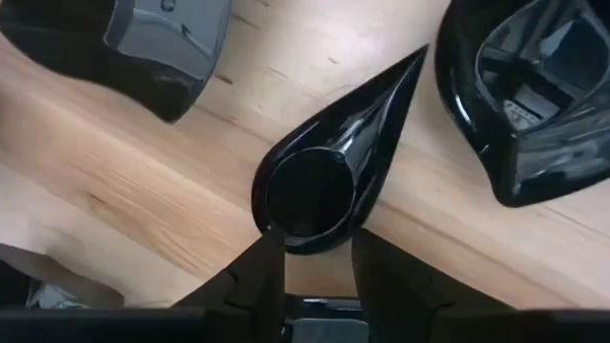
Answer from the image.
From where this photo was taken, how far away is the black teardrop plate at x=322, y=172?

12.5 centimetres.

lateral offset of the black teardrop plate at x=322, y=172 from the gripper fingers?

0.3 centimetres right.

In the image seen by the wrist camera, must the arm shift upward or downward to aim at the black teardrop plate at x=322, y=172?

Up.

